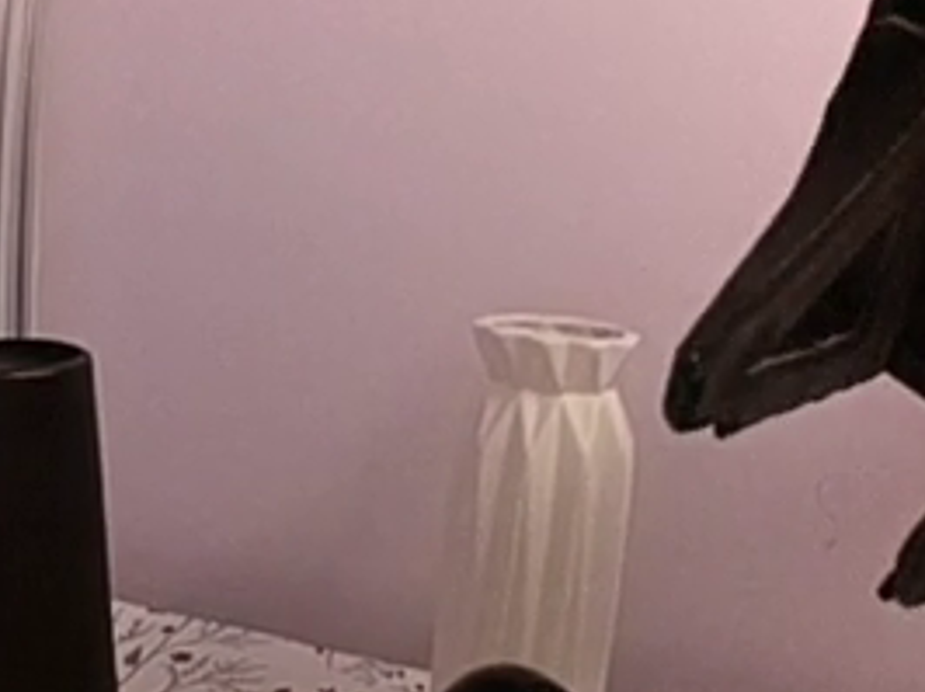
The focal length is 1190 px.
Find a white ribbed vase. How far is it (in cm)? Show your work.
Pixel: (540, 499)
Endpoints: (454, 498), (626, 520)
Size in the image = sqrt((626 - 454)^2 + (520 - 498)^2) = 173 px
Real size ≈ 7.6 cm
Distance = focal length * real size / size in the image = 1190 * 7.6 / 173 = 52.3 cm
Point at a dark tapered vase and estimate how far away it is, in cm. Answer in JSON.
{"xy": [15, 565], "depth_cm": 48.1}
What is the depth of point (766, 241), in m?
0.162
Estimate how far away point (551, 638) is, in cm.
50.6
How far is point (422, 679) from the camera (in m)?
0.706
